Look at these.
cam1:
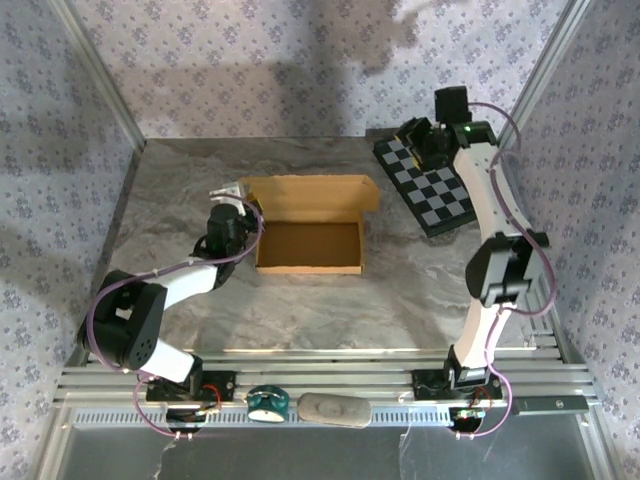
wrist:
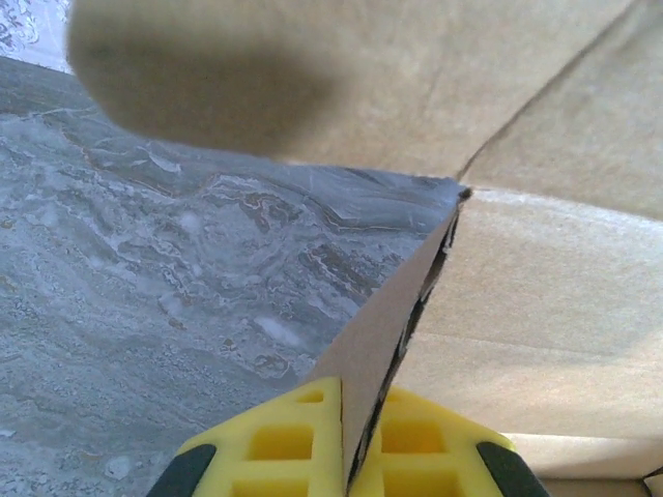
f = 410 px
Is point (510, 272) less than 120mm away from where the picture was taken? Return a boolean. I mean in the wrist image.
true
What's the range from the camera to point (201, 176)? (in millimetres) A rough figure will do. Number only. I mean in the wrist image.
348
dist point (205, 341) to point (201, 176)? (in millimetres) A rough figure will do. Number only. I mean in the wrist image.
158
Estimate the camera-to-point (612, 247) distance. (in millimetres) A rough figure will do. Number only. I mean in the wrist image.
76
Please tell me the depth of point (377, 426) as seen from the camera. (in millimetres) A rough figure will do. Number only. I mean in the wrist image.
67
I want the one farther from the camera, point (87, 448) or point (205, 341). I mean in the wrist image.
point (205, 341)
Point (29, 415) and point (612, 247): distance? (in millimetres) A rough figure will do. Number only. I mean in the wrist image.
244
